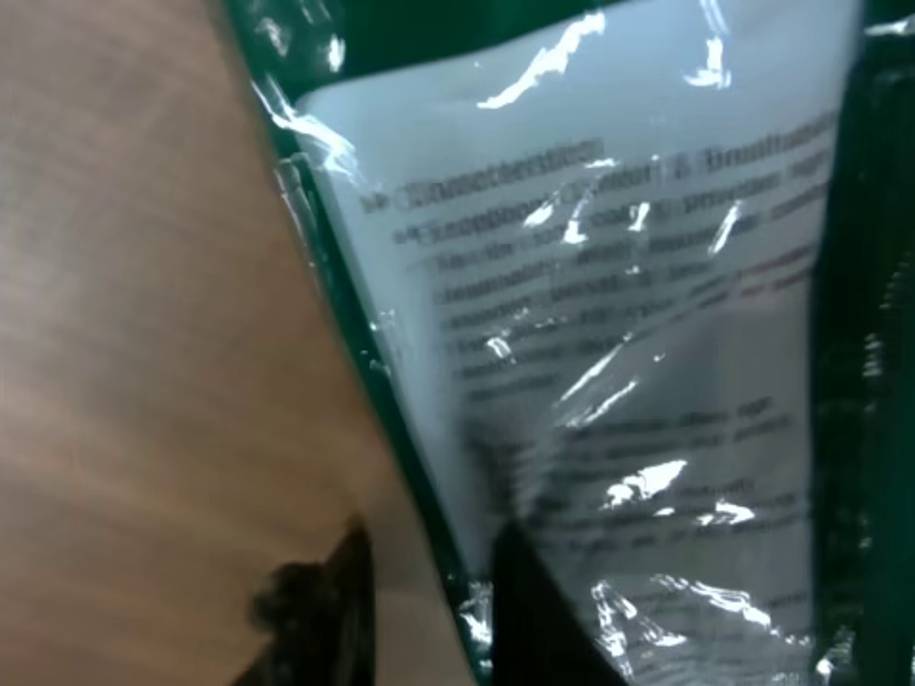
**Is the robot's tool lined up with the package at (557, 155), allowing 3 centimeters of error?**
No.

